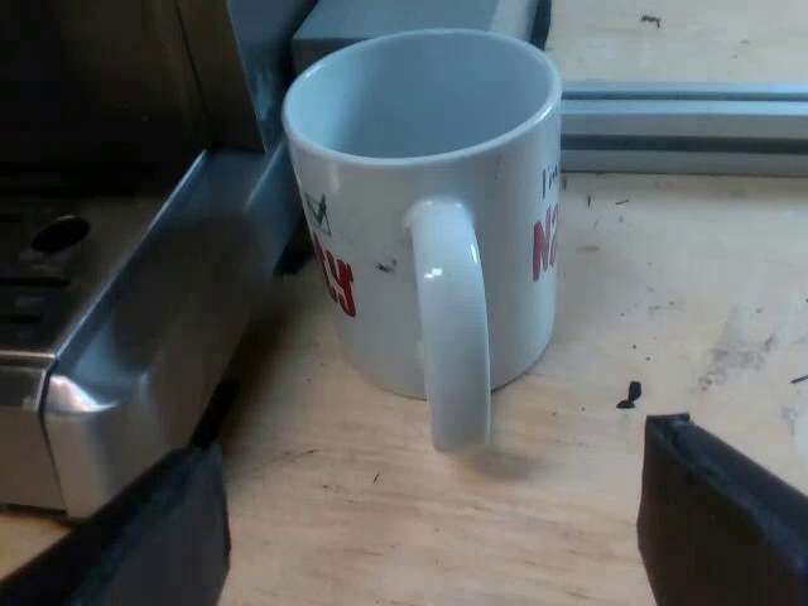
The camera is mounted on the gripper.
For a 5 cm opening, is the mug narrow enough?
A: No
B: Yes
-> A
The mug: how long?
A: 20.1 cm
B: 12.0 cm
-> B
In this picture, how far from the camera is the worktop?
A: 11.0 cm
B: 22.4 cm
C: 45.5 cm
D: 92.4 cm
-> B
